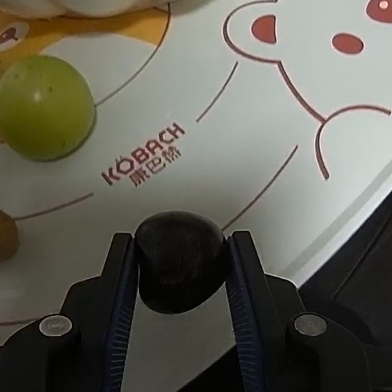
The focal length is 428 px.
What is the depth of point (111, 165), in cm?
19.8
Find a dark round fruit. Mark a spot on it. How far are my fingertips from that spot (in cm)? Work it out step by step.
Where the fingertips would meet: pixel (183, 250), depth ≈ 12.9 cm
Dark round fruit: pixel (180, 268), depth ≈ 10.6 cm
Ahead = object depth − fingertip depth = 10.6 − 12.9 = -2.3 cm
Right of the fingertips ≈ -0.1 cm
Down from the fingertips ≈ -0.2 cm
Total distance = √(ahead² + right² + down²) = √((-2.3)² + (-0.1)² + (-0.2)²) = 2.3 cm
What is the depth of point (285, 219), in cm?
17.1
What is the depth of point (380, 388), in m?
0.060
